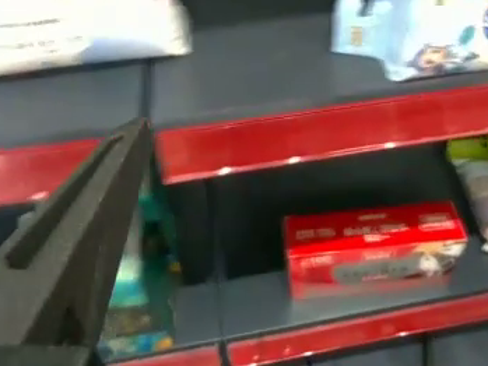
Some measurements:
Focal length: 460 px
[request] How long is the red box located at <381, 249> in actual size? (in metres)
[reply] 0.235 m
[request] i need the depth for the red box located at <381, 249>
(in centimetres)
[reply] 59.5 cm
